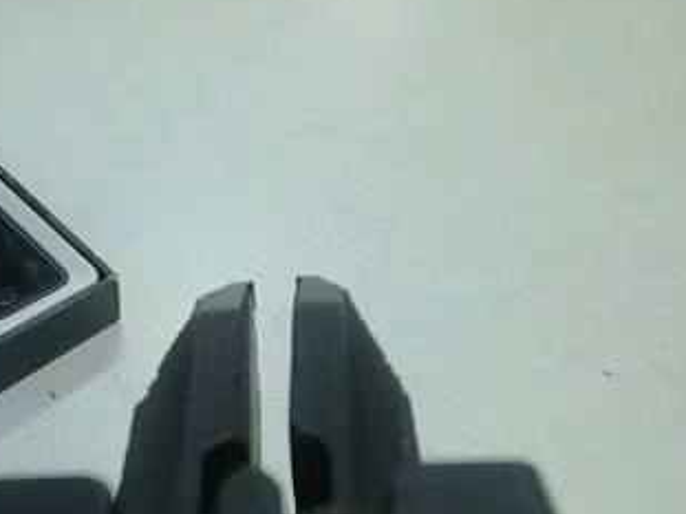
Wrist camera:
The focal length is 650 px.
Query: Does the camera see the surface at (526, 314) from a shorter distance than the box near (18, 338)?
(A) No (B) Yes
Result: A
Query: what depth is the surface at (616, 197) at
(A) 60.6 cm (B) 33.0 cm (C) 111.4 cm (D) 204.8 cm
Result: B
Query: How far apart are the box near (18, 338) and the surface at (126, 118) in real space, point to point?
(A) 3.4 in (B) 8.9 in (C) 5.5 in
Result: C
